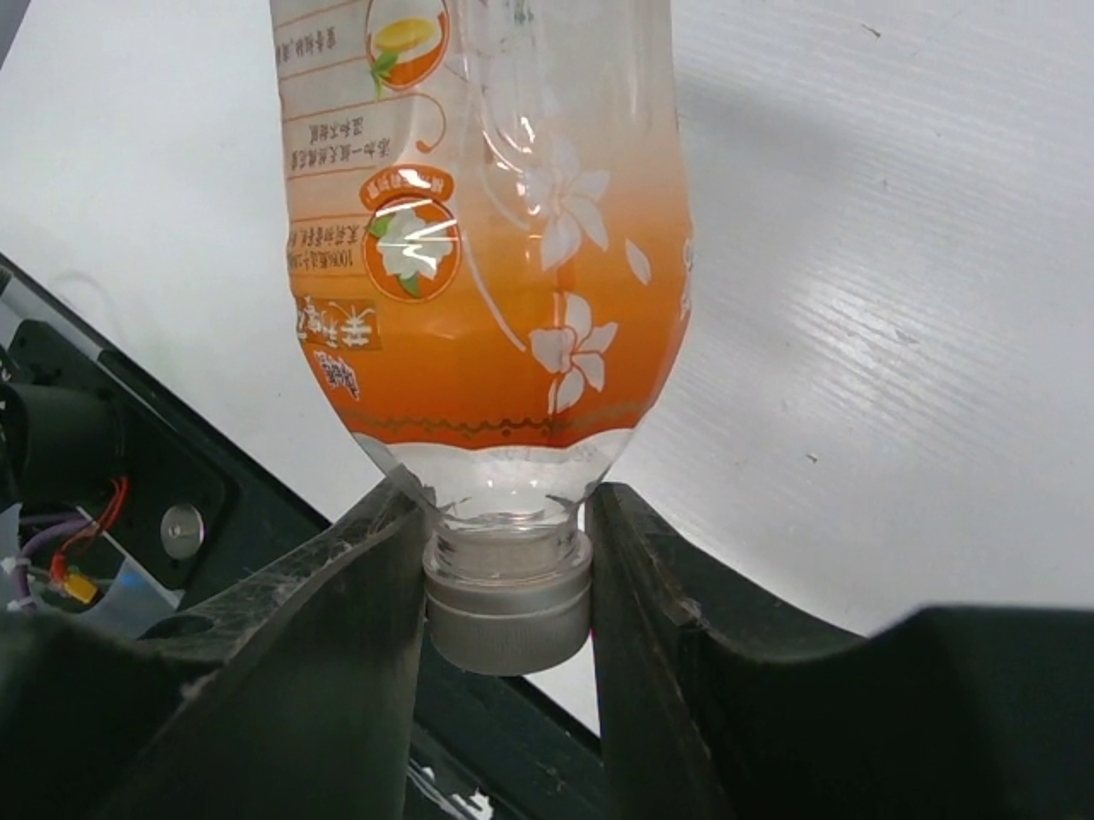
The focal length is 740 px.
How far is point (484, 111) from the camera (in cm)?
9.1
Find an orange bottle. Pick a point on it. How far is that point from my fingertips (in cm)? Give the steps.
Where the fingertips would meet: at (508, 497), depth ~ 14.9 cm
Orange bottle: at (488, 180), depth ~ 9.1 cm
Ahead = object depth - fingertip depth = 9.1 - 14.9 = -5.8 cm
Right of the fingertips ~ -0.2 cm
Down from the fingertips ~ -4.6 cm
Distance = sqrt(ahead**2 + right**2 + down**2) = sqrt((-5.8)**2 + (-0.2)**2 + (-4.6)**2) = 7.4 cm
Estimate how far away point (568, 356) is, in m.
0.10
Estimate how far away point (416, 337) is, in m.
0.10
